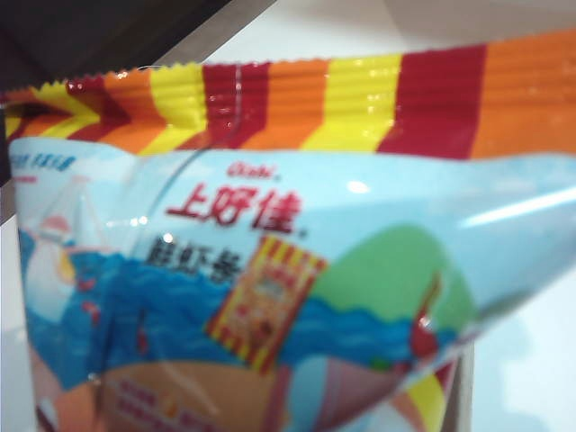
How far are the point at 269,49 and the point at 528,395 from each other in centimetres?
42.7

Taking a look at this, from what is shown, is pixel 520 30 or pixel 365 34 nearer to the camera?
pixel 520 30

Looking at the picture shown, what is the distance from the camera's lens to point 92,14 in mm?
2098

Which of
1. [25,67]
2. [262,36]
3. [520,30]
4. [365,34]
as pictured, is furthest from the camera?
[25,67]

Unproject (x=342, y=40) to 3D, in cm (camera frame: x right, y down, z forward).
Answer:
(5.2, -18.3, 43.2)

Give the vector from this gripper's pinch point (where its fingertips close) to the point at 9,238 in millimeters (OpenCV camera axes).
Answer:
(-304, -11, 357)

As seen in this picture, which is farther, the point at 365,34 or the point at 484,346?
the point at 365,34

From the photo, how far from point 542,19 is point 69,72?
2.298 m

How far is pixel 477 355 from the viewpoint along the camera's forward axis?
208 mm

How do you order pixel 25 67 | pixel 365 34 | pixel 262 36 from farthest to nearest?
pixel 25 67, pixel 262 36, pixel 365 34

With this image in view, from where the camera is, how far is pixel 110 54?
221.9 cm

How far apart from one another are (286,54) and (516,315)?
36.0 cm

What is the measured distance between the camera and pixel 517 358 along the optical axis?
0.201 m

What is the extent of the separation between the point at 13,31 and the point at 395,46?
2.143 meters

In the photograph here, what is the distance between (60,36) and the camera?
6.650ft

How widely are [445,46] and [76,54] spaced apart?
2.241m

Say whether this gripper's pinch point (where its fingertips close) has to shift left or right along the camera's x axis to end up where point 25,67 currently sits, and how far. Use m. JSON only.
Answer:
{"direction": "left", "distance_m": 1.270}

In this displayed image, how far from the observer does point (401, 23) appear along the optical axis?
0.409 metres

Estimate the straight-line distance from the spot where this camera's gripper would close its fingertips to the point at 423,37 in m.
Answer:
0.373

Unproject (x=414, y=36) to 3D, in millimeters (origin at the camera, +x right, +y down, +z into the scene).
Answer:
(115, -168, 388)

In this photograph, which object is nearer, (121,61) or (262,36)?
(262,36)

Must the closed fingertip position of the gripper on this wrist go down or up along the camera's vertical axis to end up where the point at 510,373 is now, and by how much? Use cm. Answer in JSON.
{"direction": "down", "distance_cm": 4.0}

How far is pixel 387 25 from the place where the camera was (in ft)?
1.367

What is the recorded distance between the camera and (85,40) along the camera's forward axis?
211.4 cm

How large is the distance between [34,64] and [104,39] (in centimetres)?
37.8

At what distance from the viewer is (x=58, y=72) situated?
2.070 m

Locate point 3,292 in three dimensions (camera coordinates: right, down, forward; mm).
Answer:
(-281, 76, 397)
